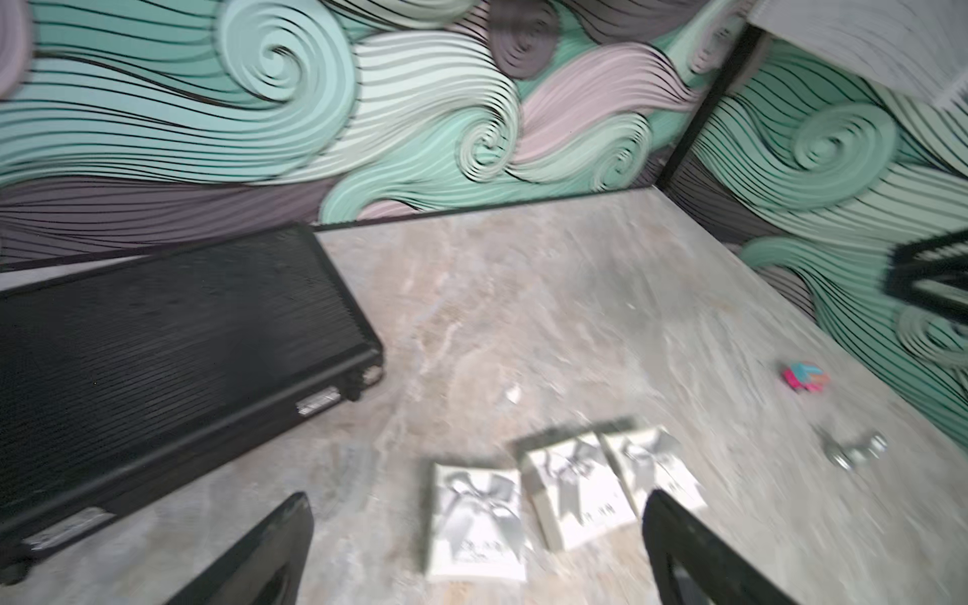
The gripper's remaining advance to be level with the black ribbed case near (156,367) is 16 cm.
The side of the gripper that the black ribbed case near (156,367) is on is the left.
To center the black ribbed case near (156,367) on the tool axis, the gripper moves 26 cm to the left and 8 cm down.
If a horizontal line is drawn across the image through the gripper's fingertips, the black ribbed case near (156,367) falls above it.
